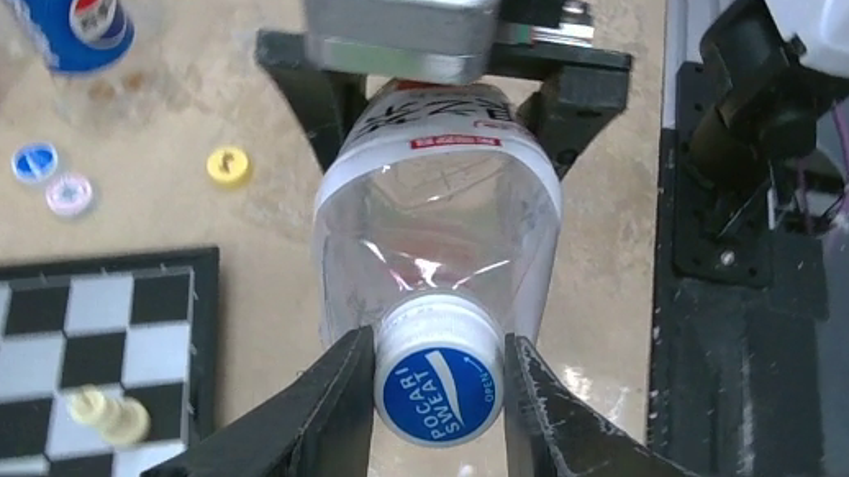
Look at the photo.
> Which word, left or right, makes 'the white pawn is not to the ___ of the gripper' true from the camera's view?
right
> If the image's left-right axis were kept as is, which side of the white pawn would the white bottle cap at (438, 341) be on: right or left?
right
